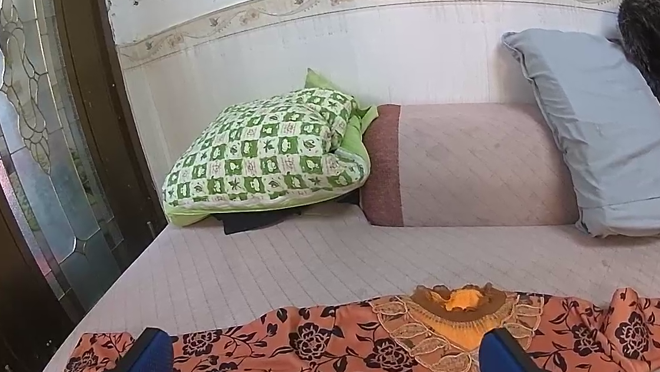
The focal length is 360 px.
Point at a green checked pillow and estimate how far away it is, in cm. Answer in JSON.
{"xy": [267, 157], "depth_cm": 68.2}
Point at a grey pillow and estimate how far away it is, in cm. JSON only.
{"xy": [613, 138], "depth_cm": 52.2}
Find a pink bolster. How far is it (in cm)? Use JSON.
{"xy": [466, 168], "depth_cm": 70.5}
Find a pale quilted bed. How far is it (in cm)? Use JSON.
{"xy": [267, 256], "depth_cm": 69.0}
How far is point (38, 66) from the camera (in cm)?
71.5
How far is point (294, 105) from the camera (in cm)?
73.7
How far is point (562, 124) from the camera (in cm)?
60.4
